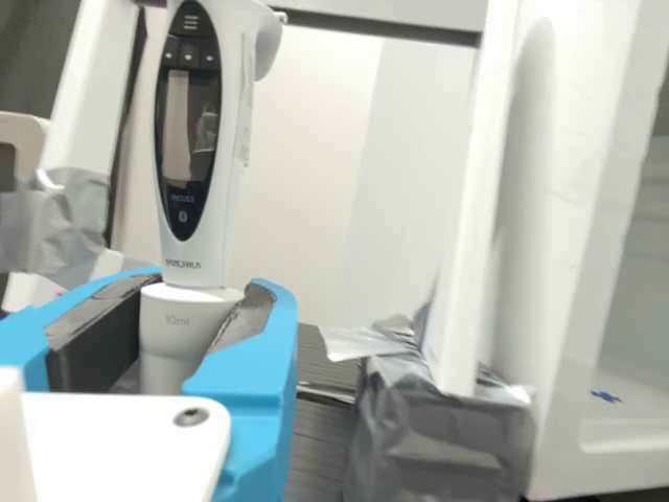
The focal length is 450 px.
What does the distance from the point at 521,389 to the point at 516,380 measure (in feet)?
0.06

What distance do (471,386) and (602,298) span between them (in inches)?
3.99

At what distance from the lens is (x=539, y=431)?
28.8cm

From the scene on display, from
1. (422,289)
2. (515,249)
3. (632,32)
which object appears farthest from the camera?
(422,289)

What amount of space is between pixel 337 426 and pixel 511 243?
0.687 ft

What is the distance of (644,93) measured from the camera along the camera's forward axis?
271 millimetres

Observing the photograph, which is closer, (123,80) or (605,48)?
(605,48)

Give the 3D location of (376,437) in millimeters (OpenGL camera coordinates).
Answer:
(22, -109, -266)

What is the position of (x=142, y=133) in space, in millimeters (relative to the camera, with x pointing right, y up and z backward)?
(-435, 261, -1019)

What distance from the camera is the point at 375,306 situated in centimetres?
50.1

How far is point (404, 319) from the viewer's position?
1.295 feet

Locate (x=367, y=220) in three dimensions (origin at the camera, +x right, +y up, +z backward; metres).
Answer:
(0.036, 0.039, -0.573)

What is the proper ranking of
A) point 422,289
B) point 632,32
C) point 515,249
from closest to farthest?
point 632,32, point 515,249, point 422,289

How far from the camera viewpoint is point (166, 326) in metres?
0.11

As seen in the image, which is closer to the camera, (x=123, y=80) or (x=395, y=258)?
(x=123, y=80)

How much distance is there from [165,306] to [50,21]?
44.88 inches

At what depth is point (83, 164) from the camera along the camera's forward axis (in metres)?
0.31

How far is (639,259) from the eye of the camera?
1.728 feet

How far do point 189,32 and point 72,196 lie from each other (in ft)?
0.81

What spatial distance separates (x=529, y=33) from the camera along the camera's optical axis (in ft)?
1.10

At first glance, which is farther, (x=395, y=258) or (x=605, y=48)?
(x=395, y=258)

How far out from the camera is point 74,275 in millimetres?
315

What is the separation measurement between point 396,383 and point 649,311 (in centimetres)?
39.6
